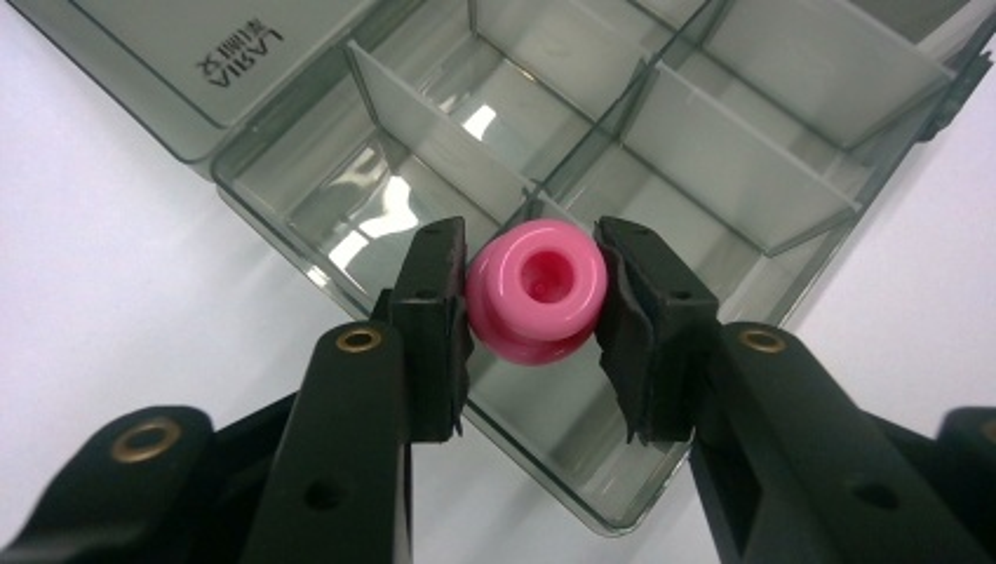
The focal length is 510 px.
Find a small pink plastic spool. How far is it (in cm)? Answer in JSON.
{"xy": [536, 276], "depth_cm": 9.3}
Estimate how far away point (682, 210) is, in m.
0.165
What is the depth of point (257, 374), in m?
0.151
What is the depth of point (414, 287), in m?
0.079
